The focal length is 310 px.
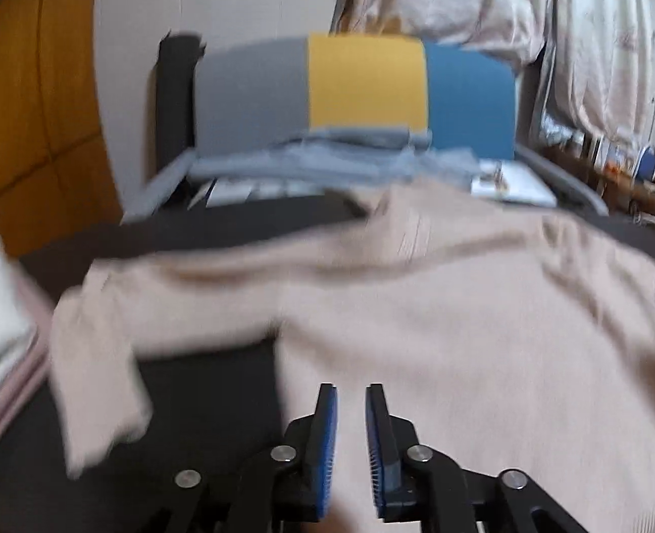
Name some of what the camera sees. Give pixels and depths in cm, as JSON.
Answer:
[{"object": "black round table", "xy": [196, 376], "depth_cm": 19.5}, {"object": "beige long-sleeved sweater", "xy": [458, 336], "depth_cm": 20.2}]

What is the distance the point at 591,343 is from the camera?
18.5 cm

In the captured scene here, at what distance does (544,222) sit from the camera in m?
0.337

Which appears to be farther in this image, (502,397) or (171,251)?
(171,251)

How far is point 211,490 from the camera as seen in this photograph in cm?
6.0

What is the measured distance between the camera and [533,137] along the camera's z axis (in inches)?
43.46

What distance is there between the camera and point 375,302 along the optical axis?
236 mm

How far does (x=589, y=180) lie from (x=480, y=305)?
141.2 centimetres

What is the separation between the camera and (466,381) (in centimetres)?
17.2

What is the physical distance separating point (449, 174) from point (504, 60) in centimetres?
70.7

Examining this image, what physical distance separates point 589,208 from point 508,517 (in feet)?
3.060

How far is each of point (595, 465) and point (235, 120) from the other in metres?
1.046

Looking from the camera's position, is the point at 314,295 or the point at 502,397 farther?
the point at 314,295

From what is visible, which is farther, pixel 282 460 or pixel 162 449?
pixel 162 449

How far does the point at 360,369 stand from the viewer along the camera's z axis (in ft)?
0.608

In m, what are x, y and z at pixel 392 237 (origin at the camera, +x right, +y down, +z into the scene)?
(0.063, -0.029, 0.298)

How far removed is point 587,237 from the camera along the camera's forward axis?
1.022 feet

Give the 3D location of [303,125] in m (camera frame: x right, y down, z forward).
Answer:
(-0.079, -0.428, 0.870)
